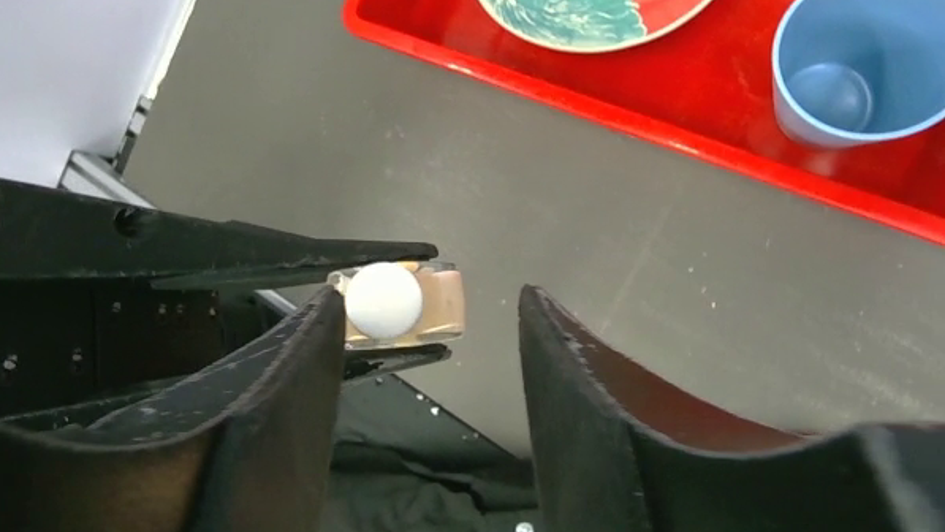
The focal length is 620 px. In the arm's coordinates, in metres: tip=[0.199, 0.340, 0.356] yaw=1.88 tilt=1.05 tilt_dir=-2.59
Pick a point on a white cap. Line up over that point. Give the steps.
White cap: at (382, 293)
Where the gripper would land: (471, 296)
Error right in the image ≈ -0.015 m
Error up in the image ≈ 0.000 m
Image right, in the arm's axes = (cos(yaw), sin(yaw)) = (cos(1.88), sin(1.88)) = (-0.304, 0.953)
Image up, in the arm's axes = (-sin(yaw), cos(yaw)) = (-0.953, -0.304)
Move = error right × image right + error up × image up = -0.015 × (-0.304, 0.953) + 0.000 × (-0.953, -0.304) = (0.005, -0.014) m
New position = tip + move = (0.199, 0.340) + (0.005, -0.014) = (0.204, 0.326) m
Distance to move = √(0.005² + (-0.014)²) = 0.015 m
Already lined up (within 0.02 m)? 0.015 < 0.02, so yes
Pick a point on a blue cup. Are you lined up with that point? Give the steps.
Blue cup: at (865, 41)
Where the gripper would land: (471, 296)
Error right in the image ≈ 0.161 m
Error up in the image ≈ 0.151 m
Image right, in the arm's axes = (cos(yaw), sin(yaw)) = (cos(1.88), sin(1.88)) = (-0.304, 0.953)
Image up, in the arm's axes = (-sin(yaw), cos(yaw)) = (-0.953, -0.304)
Move = error right × image right + error up × image up = 0.161 × (-0.304, 0.953) + 0.151 × (-0.953, -0.304) = (-0.193, 0.108) m
New position = tip + move = (0.199, 0.340) + (-0.193, 0.108) = (0.006, 0.448) m
Distance to move = √((-0.193)² + 0.108²) = 0.221 m
Lined up (within 0.02 m)? 0.221 ≥ 0.02, so no
